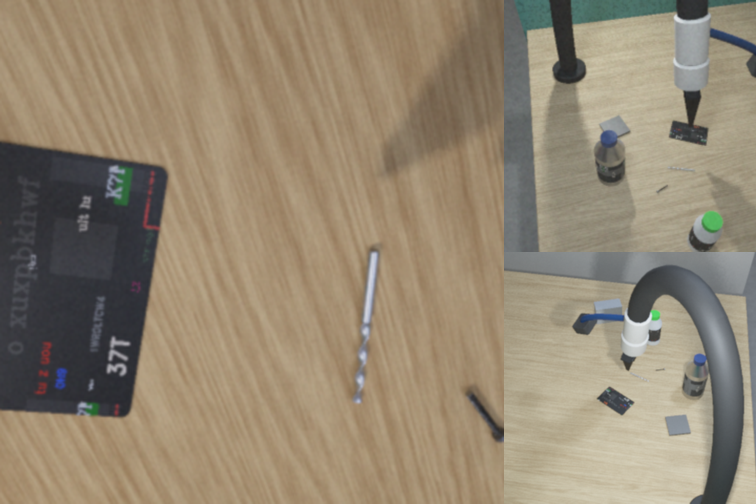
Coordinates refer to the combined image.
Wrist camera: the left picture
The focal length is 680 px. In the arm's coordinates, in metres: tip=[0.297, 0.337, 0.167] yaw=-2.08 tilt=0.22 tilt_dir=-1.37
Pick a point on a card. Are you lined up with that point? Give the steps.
Card: at (58, 280)
Where the gripper would land: (214, 327)
Error right in the image ≈ -0.048 m
Error up in the image ≈ 0.021 m
Image right, in the arm's axes = (cos(yaw), sin(yaw)) = (cos(-2.08), sin(-2.08)) = (-0.487, -0.873)
Image up, in the arm's axes = (-sin(yaw), cos(yaw)) = (0.873, -0.487)
Move = error right × image right + error up × image up = -0.048 × (-0.487, -0.873) + 0.021 × (0.873, -0.487) = (0.042, 0.032) m
Target = tip + move = (0.297, 0.337) + (0.042, 0.032) = (0.339, 0.369) m
Distance to move = √(0.042² + 0.032²) = 0.053 m
Lined up (within 0.02 m)? 0.053 ≥ 0.02, so no
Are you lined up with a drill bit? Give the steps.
Drill bit: at (366, 319)
Where the gripper would land: (214, 327)
Error right in the image ≈ 0.051 m
Error up in the image ≈ 0.000 m
Image right, in the arm's axes = (cos(yaw), sin(yaw)) = (cos(-2.08), sin(-2.08)) = (-0.487, -0.873)
Image up, in the arm's axes = (-sin(yaw), cos(yaw)) = (0.873, -0.487)
Move = error right × image right + error up × image up = 0.051 × (-0.487, -0.873) + 0.000 × (0.873, -0.487) = (-0.025, -0.045) m
Target = tip + move = (0.297, 0.337) + (-0.025, -0.045) = (0.272, 0.292) m
Distance to move = √((-0.025)² + (-0.045)²) = 0.051 m
Lined up (within 0.02 m)? 0.051 ≥ 0.02, so no
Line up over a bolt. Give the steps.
Bolt: at (498, 431)
Where the gripper would land: (214, 327)
Error right in the image ≈ 0.105 m
Error up in the image ≈ -0.053 m
Image right, in the arm's axes = (cos(yaw), sin(yaw)) = (cos(-2.08), sin(-2.08)) = (-0.487, -0.873)
Image up, in the arm's axes = (-sin(yaw), cos(yaw)) = (0.873, -0.487)
Move = error right × image right + error up × image up = 0.105 × (-0.487, -0.873) + (-0.053) × (0.873, -0.487) = (-0.097, -0.066) m
Target = tip + move = (0.297, 0.337) + (-0.097, -0.066) = (0.200, 0.271) m
Distance to move = √((-0.097)² + (-0.066)²) = 0.117 m
Lined up before the move (within 0.02 m)? 0.117 ≥ 0.02, so no
